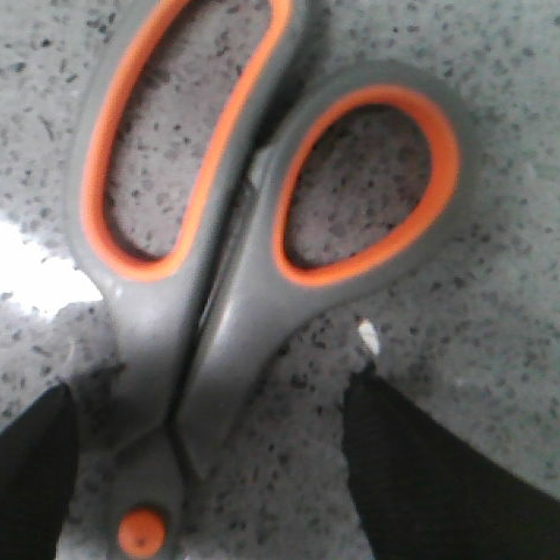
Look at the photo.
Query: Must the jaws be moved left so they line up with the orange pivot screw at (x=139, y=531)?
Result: Yes.
